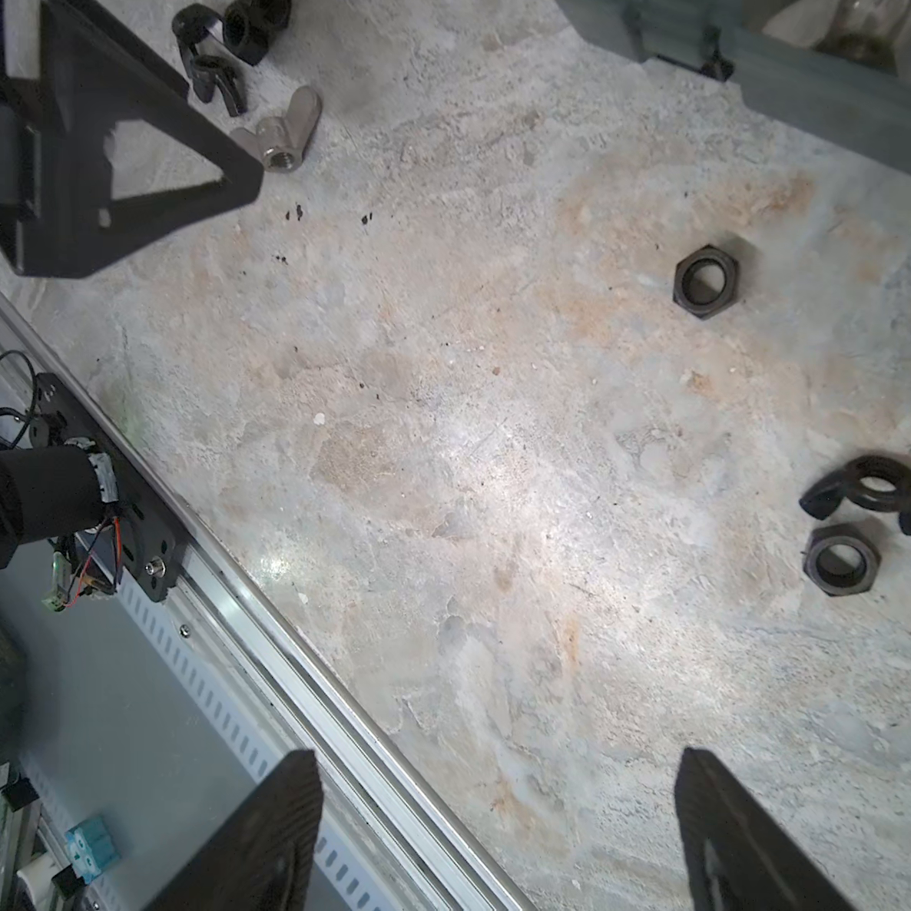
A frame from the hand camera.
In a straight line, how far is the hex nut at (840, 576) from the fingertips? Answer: About 15.2 cm.
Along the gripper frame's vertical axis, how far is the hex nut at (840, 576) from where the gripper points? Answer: Down by 2.2 cm.
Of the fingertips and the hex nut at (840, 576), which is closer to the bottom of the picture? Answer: The fingertips.
